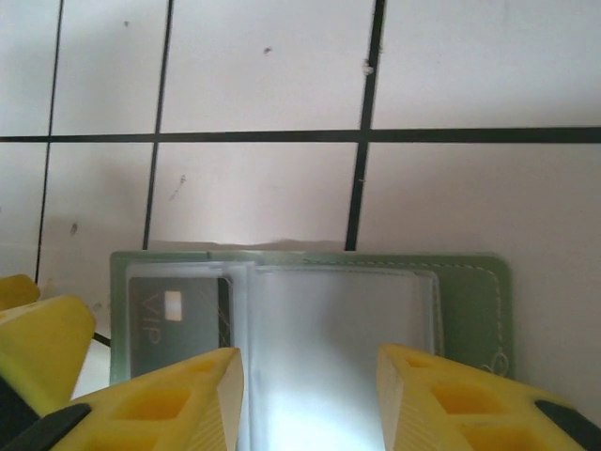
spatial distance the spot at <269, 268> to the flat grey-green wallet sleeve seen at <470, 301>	6.5 centimetres.
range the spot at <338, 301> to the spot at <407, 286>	2.2 centimetres.
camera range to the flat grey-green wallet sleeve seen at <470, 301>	9.7 centimetres.
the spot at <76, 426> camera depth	5.9 centimetres.
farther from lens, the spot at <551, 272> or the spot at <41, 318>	The spot at <41, 318>.
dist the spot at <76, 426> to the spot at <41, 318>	6.8 centimetres.
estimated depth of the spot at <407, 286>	10.6 centimetres.
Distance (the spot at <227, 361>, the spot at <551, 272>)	7.8 centimetres.
